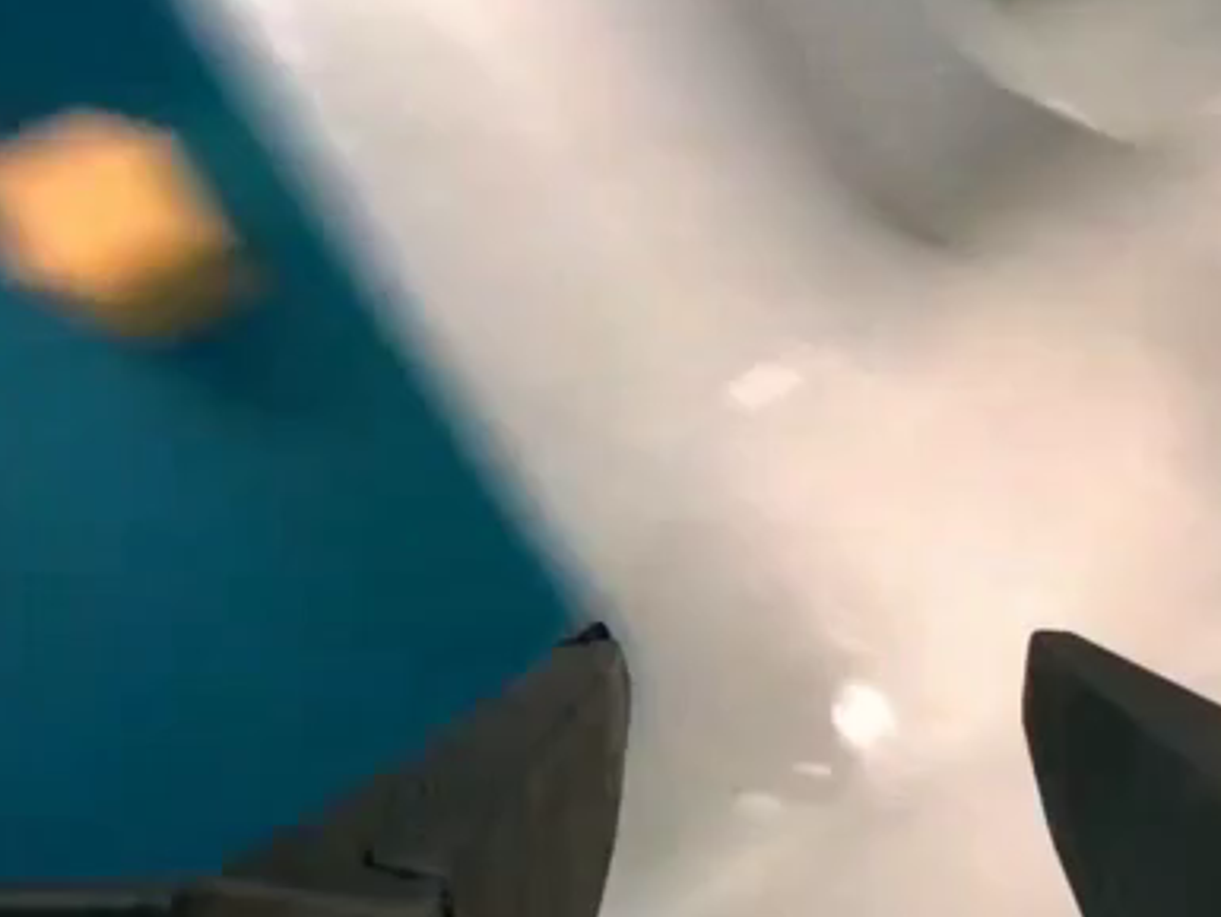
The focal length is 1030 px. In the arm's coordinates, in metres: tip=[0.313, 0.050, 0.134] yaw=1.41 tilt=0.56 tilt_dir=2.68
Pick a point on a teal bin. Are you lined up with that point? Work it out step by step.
Teal bin: pixel (217, 588)
Spot straight below the gripper: (671, 677)
Offset right in the image ≈ -0.110 m
Offset up in the image ≈ 0.021 m
Image right, in the arm's axes = (cos(yaw), sin(yaw)) = (cos(1.41), sin(1.41)) = (0.160, 0.987)
Image up, in the arm's axes = (-sin(yaw), cos(yaw)) = (-0.987, 0.160)
Move = offset right · image right + offset up · image up = -0.110 · (0.160, 0.987) + 0.021 · (-0.987, 0.160) = (-0.038, -0.105) m
Target = tip + move = (0.313, 0.050) + (-0.038, -0.105) = (0.275, -0.055) m
Length of the move = √((-0.038)² + (-0.105)²) = 0.112 m
Lined up (within 0.02 m)? 0.112 ≥ 0.02, so no
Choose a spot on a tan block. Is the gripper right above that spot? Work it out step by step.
Tan block: pixel (90, 214)
Spot straight below the gripper: (671, 677)
Offset right in the image ≈ -0.130 m
Offset up in the image ≈ 0.095 m
Image right, in the arm's axes = (cos(yaw), sin(yaw)) = (cos(1.41), sin(1.41)) = (0.160, 0.987)
Image up, in the arm's axes = (-sin(yaw), cos(yaw)) = (-0.987, 0.160)
Move = offset right · image right + offset up · image up = -0.130 · (0.160, 0.987) + 0.095 · (-0.987, 0.160) = (-0.115, -0.113) m
Target = tip + move = (0.313, 0.050) + (-0.115, -0.113) = (0.198, -0.063) m
Length of the move = √((-0.115)² + (-0.113)²) = 0.161 m
Lined up (within 0.02 m)? 0.161 ≥ 0.02, so no
